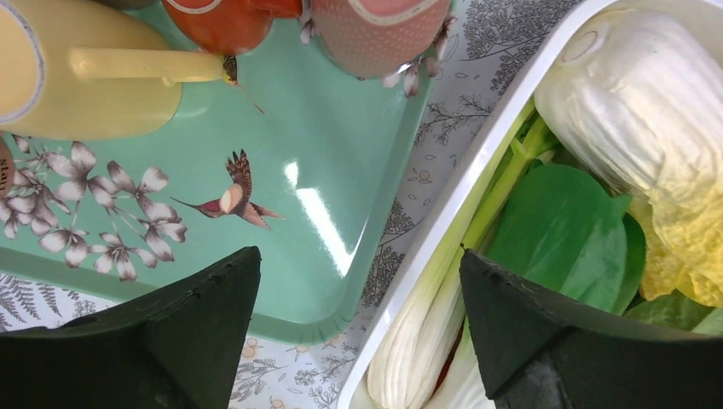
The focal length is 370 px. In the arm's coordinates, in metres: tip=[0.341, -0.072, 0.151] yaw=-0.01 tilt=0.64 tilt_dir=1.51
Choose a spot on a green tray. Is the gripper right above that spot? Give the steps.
Green tray: pixel (327, 144)
Where the gripper would land: (354, 192)
Offset right in the image ≈ -0.020 m
Offset up in the image ≈ 0.036 m
Image right, in the arm's axes = (cos(yaw), sin(yaw)) = (cos(-0.01), sin(-0.01)) = (1.000, -0.010)
Image up, in the arm's axes = (-sin(yaw), cos(yaw)) = (0.010, 1.000)
Move = offset right * image right + offset up * image up = -0.020 * (1.000, -0.010) + 0.036 * (0.010, 1.000) = (-0.020, 0.036) m
New position = tip + move = (0.341, -0.072) + (-0.020, 0.036) = (0.321, -0.036) m
Distance to move = sqrt((-0.020)^2 + 0.036^2) = 0.041 m
Lined up (within 0.02 m)? 0.041 >= 0.02, so no
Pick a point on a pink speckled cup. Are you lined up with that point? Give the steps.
Pink speckled cup: pixel (375, 31)
Where the gripper would land: (354, 192)
Offset right in the image ≈ 0.008 m
Offset up in the image ≈ 0.091 m
Image right, in the arm's axes = (cos(yaw), sin(yaw)) = (cos(-0.01), sin(-0.01)) = (1.000, -0.010)
Image up, in the arm's axes = (-sin(yaw), cos(yaw)) = (0.010, 1.000)
Move = offset right * image right + offset up * image up = 0.008 * (1.000, -0.010) + 0.091 * (0.010, 1.000) = (0.009, 0.091) m
New position = tip + move = (0.341, -0.072) + (0.009, 0.091) = (0.350, 0.019) m
Distance to move = sqrt(0.009^2 + 0.091^2) = 0.091 m
Lined up (within 0.02 m)? 0.091 >= 0.02, so no
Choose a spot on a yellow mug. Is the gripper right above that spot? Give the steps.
Yellow mug: pixel (94, 72)
Where the gripper would land: (354, 192)
Offset right in the image ≈ -0.119 m
Offset up in the image ≈ 0.074 m
Image right, in the arm's axes = (cos(yaw), sin(yaw)) = (cos(-0.01), sin(-0.01)) = (1.000, -0.010)
Image up, in the arm's axes = (-sin(yaw), cos(yaw)) = (0.010, 1.000)
Move = offset right * image right + offset up * image up = -0.119 * (1.000, -0.010) + 0.074 * (0.010, 1.000) = (-0.118, 0.075) m
New position = tip + move = (0.341, -0.072) + (-0.118, 0.075) = (0.223, 0.003) m
Distance to move = sqrt((-0.118)^2 + 0.075^2) = 0.140 m
Lined up (within 0.02 m)? 0.140 >= 0.02, so no
